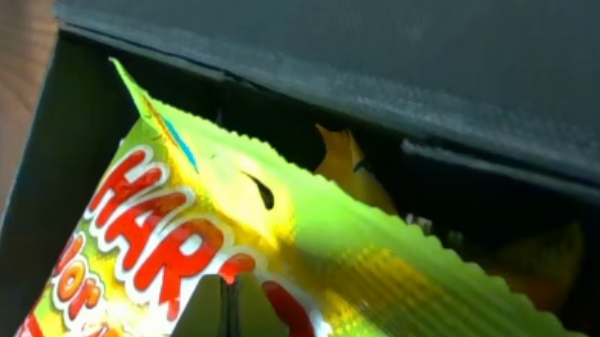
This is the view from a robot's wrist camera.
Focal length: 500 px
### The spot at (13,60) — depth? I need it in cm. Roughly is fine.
34 centimetres

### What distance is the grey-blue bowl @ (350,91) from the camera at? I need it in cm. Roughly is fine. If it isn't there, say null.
null

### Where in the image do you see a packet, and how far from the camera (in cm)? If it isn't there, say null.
(395,278), 10 centimetres

